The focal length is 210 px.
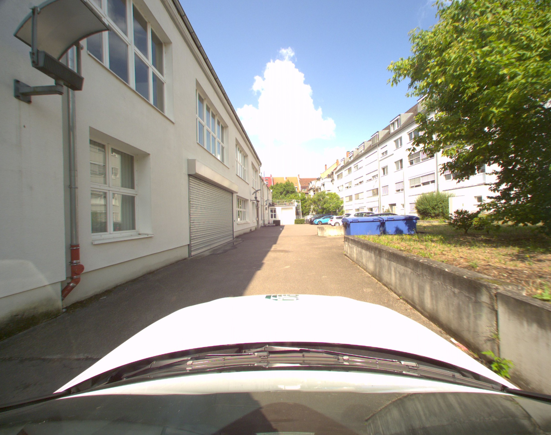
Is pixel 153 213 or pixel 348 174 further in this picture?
pixel 348 174

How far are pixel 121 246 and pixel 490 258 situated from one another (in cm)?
717

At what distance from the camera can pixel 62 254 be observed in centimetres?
345

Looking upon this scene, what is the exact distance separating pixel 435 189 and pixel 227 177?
22.4 m

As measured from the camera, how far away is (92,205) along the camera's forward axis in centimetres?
400

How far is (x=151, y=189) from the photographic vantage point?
21.5 ft

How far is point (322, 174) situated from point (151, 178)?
217 feet

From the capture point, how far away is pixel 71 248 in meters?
3.60

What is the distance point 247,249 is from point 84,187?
21.5 feet

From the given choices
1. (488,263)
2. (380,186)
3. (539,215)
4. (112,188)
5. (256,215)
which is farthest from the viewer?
(380,186)

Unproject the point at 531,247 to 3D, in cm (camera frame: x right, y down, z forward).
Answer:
(475, 58, 387)

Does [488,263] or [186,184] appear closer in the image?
[488,263]

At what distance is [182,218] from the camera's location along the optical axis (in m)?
7.64

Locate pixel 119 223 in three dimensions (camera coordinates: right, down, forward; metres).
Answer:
(-3.72, 0.17, 4.79)

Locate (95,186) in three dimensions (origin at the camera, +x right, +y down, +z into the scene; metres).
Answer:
(-3.62, -0.58, 4.06)

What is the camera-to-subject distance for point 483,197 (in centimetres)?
634

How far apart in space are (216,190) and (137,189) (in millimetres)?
5106

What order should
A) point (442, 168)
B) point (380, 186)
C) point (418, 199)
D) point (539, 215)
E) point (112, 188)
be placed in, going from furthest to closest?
1. point (380, 186)
2. point (418, 199)
3. point (442, 168)
4. point (112, 188)
5. point (539, 215)

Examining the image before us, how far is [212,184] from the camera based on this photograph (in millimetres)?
10418

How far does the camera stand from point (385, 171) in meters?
34.4

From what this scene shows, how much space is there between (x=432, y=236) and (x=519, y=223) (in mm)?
1710

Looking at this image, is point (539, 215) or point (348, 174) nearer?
point (539, 215)

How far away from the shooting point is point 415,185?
25.8 metres
